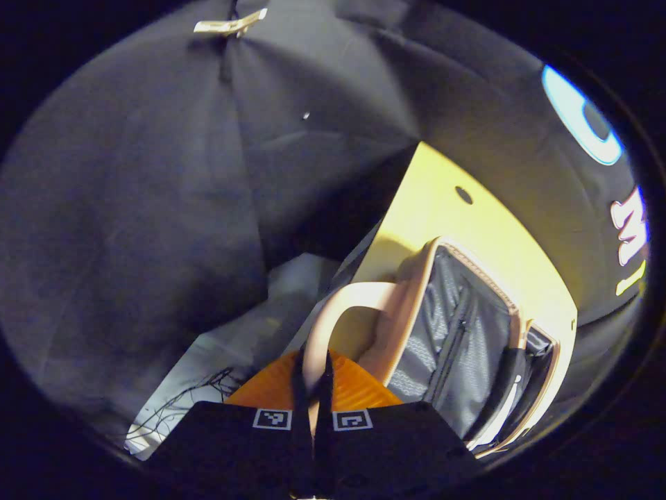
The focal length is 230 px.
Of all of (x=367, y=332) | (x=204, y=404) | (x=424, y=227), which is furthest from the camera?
(x=424, y=227)

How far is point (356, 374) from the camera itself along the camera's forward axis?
0.101m

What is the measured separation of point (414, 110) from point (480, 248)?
371 mm

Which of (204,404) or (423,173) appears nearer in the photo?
(204,404)

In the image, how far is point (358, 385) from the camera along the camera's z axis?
90 millimetres

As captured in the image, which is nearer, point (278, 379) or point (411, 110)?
point (278, 379)

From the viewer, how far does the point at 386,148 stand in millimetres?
495

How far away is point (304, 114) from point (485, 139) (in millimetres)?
403

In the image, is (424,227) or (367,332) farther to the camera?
(424,227)

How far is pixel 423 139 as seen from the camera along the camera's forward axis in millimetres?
471

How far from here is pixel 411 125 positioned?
428 millimetres

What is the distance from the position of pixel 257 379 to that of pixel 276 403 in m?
0.025

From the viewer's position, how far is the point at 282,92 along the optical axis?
290 mm

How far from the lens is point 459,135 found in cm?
39.5

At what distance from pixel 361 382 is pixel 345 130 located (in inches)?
19.94

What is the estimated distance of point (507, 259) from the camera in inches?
15.69

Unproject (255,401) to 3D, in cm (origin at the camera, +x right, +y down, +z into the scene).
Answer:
(-3.1, 7.3, 6.9)

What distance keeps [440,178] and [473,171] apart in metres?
0.134

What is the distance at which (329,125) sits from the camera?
0.408 metres

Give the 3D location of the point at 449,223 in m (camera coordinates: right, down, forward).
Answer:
(0.223, -0.059, 0.382)

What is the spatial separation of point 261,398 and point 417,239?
32.7 centimetres

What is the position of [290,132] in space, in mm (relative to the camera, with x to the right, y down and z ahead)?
(-82, -273, 392)

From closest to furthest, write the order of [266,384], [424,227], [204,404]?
1. [204,404]
2. [266,384]
3. [424,227]
